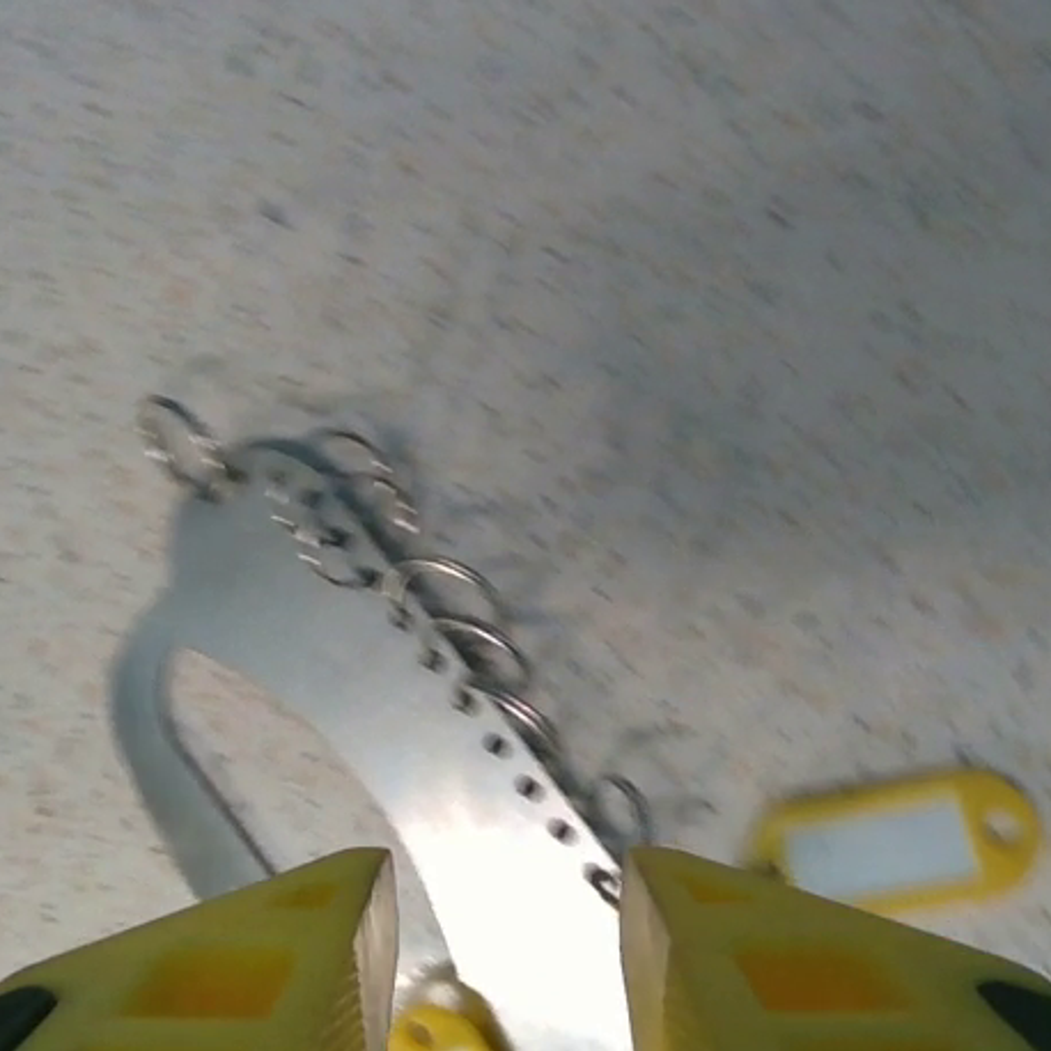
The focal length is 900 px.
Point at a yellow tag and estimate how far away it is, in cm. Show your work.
Position in the image: (898, 838)
Edge pixels: (774, 868), (1040, 822)
Size in pixels = √((1040 - 774)² + (868 - 822)²) = 270 px
True size ≈ 4.5 cm
Distance = focal length × true size / size in pixels = 900 × 4.5 / 270 = 15.0 cm
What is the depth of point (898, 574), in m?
0.16
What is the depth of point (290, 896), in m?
0.08
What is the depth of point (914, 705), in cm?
15.6
